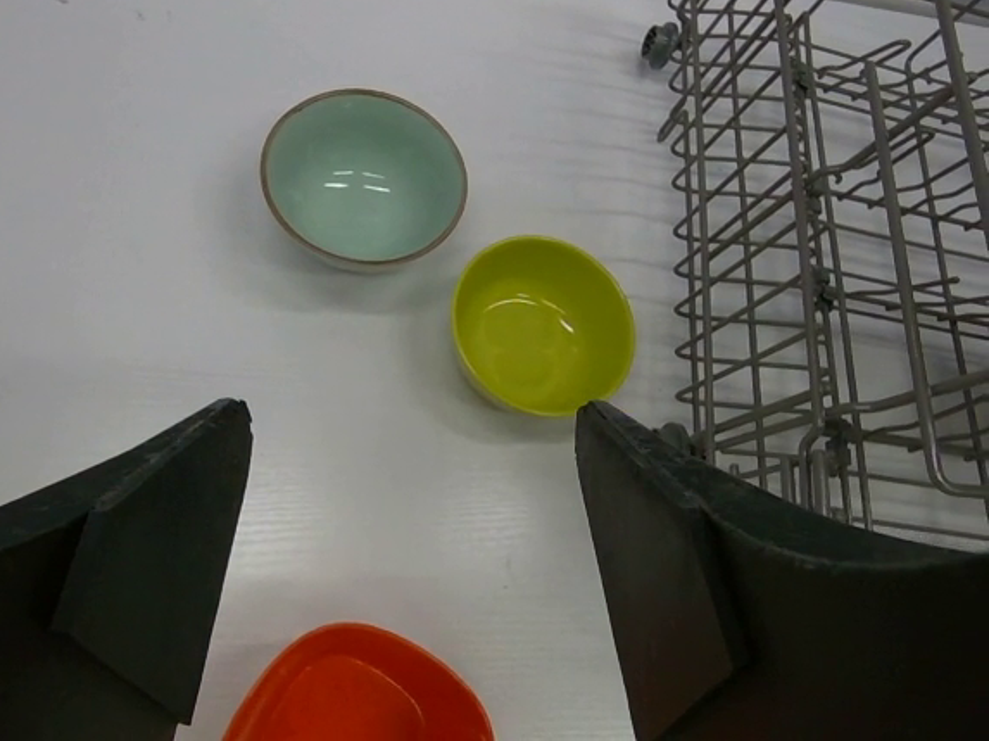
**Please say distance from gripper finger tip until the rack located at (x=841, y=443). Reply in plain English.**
About 391 mm.

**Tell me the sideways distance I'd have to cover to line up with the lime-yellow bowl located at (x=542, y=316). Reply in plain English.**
It's 73 mm right.

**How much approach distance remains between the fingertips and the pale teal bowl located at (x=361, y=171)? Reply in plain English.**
It's 272 mm.

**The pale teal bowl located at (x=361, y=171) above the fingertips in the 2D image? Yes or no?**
Yes.

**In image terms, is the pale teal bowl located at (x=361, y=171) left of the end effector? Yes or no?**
Yes

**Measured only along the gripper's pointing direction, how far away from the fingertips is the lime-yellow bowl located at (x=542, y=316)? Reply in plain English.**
It's 206 mm.

